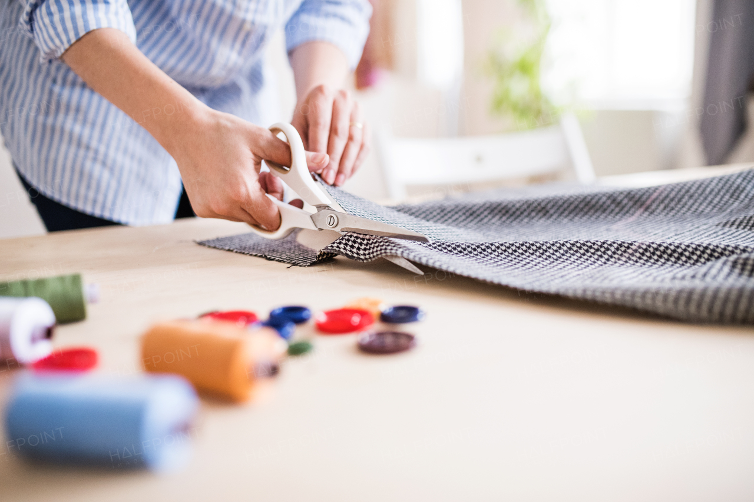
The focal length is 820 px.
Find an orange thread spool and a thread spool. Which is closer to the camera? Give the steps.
Orange thread spool: pixel (212, 355), depth ~ 31.3 cm
Thread spool: pixel (102, 420), depth ~ 27.3 cm
Comparison: 27.3 < 31.3
Closer to the camera: thread spool
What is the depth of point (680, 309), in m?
0.377
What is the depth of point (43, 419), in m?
0.277
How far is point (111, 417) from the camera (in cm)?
27.2
